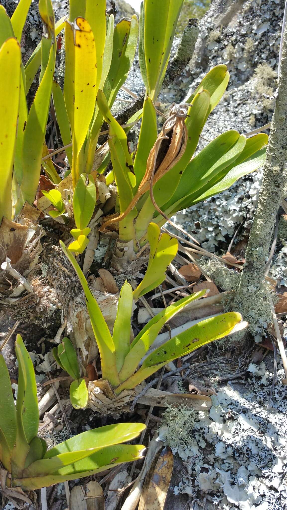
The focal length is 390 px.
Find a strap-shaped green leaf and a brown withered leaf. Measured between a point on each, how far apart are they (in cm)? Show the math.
Strap-shaped green leaf: pixel (36, 131), depth ≈ 35.4 cm
Brown withered leaf: pixel (160, 156), depth ≈ 34.5 cm
Gap across the image ≈ 11.6 cm
Depth gap = 35.4 - 34.5 = 0.9 cm
Total distance = √(gap across the image² + depth gap²) = √(11.6² + 0.9²) = 11.6 cm
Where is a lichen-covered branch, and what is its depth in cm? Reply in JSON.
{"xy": [171, 70], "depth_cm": 53.1}
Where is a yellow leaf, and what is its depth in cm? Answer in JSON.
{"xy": [79, 85], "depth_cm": 32.7}
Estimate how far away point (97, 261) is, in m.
0.439
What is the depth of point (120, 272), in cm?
43.5
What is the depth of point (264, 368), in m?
0.459
